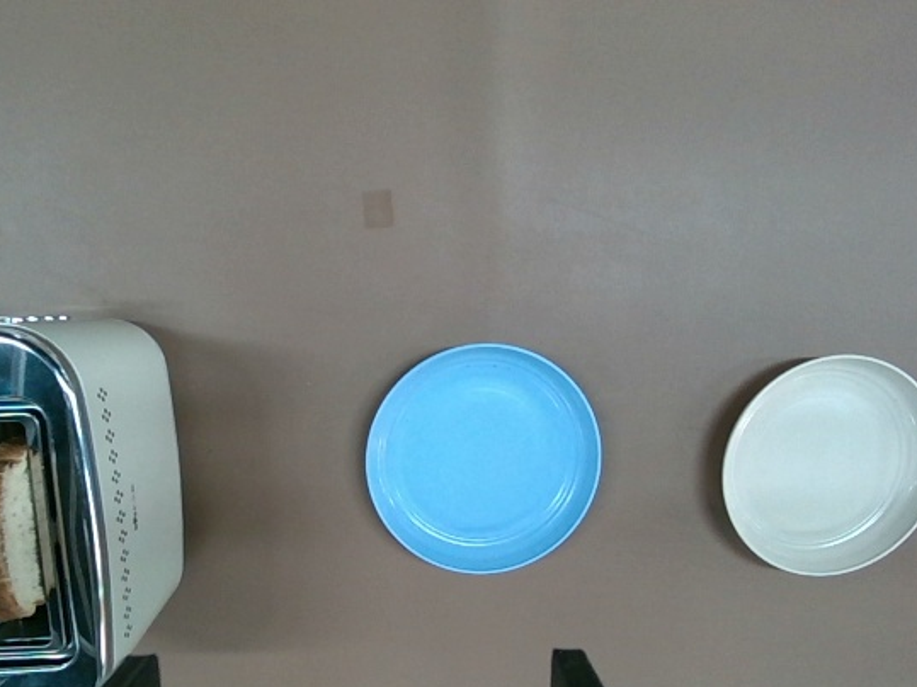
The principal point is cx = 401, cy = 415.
Estimate the cream toaster's position minus the fingertip point, component-wise along the camera axes x right, y down, z forward, in cm.
(-17.0, -1.2, 26.1)
